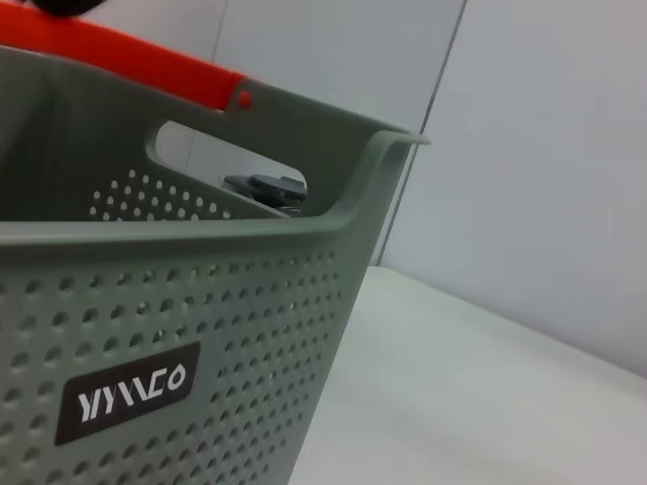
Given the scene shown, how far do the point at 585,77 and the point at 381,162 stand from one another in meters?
0.611

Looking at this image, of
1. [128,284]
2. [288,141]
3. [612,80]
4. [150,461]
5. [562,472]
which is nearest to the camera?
[128,284]

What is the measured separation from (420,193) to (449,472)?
496mm

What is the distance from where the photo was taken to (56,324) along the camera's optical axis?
0.215 m

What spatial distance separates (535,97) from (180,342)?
71.0 cm

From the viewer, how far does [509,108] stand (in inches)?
35.69

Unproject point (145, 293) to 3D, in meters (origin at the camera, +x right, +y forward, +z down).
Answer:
(-0.052, 0.240, 0.015)

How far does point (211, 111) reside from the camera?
1.510 feet

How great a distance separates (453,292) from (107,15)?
55.5cm

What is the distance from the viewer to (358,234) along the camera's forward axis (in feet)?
1.150

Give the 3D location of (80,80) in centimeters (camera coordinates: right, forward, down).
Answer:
(-14.3, 48.3, -9.5)

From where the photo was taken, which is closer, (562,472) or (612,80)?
(562,472)

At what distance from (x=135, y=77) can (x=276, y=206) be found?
130 millimetres

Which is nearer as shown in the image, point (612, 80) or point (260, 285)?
point (260, 285)

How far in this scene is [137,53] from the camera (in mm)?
474

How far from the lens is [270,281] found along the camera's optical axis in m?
0.299

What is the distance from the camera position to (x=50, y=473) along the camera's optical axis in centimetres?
23.3

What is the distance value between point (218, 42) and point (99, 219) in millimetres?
189

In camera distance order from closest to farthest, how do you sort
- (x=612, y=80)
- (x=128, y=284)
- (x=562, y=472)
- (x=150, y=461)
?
(x=128, y=284) → (x=150, y=461) → (x=562, y=472) → (x=612, y=80)

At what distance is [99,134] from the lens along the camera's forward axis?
48.7cm

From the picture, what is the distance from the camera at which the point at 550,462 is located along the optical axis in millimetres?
569

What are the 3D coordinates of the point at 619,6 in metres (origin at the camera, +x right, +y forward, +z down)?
(0.293, 0.851, -0.235)
